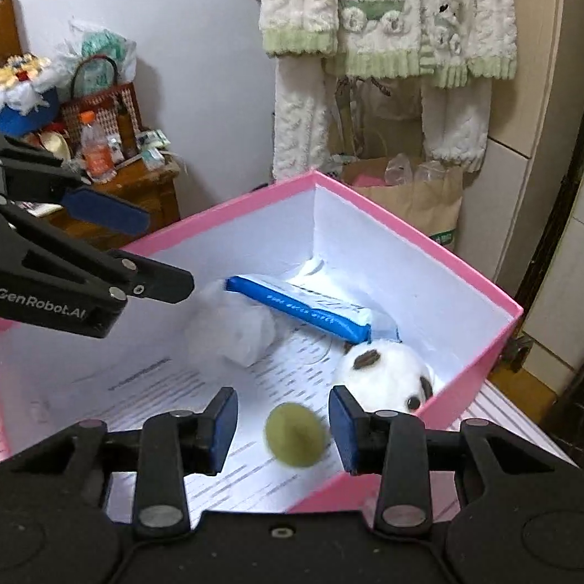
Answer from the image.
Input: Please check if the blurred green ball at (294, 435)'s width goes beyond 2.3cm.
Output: yep
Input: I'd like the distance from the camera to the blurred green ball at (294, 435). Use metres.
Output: 0.254m
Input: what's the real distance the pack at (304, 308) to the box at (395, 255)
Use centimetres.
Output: 7.9cm
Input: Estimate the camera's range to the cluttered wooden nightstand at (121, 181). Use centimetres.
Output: 88.3cm
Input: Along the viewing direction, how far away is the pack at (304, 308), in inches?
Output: 11.4in
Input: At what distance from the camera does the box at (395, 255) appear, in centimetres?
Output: 29.8cm
